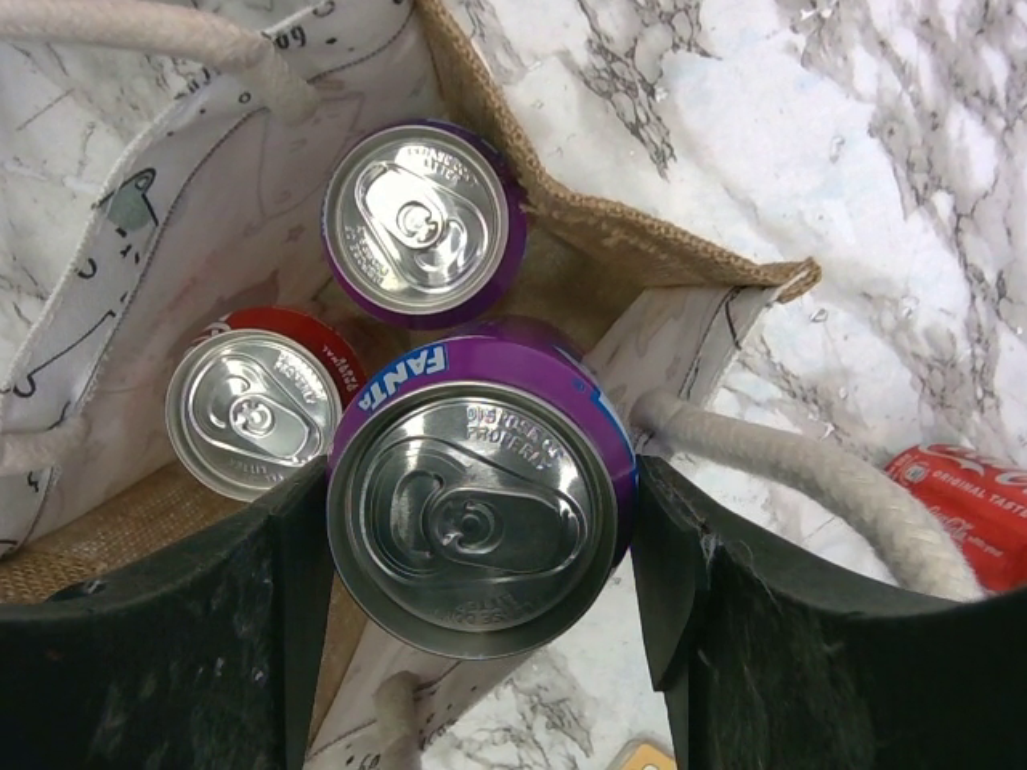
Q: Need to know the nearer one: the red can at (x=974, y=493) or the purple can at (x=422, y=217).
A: The purple can
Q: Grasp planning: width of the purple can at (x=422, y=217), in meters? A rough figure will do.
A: Around 0.06 m
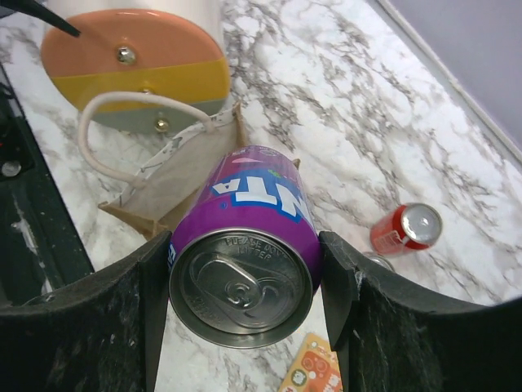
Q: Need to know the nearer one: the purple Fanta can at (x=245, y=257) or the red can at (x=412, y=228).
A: The purple Fanta can
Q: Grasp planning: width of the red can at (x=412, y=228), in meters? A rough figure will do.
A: Around 0.06 m
